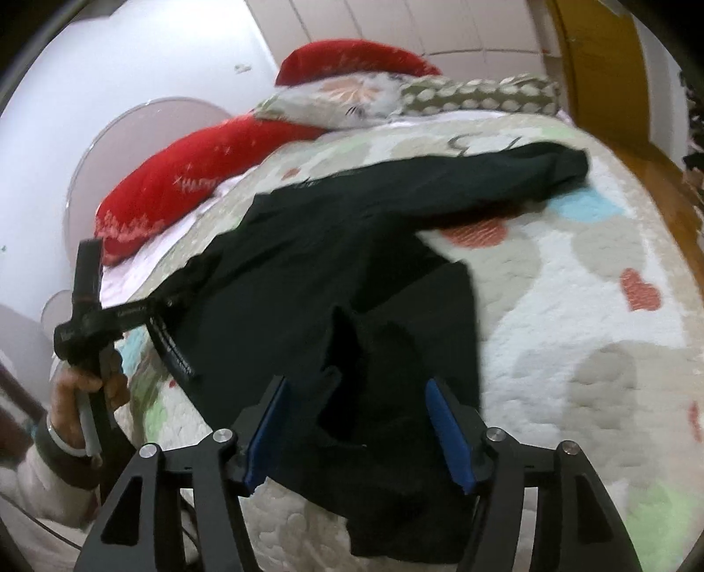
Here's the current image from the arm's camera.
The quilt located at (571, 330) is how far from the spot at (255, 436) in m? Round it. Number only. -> 0.18
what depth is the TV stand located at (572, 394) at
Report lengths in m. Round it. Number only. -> TV stand not visible
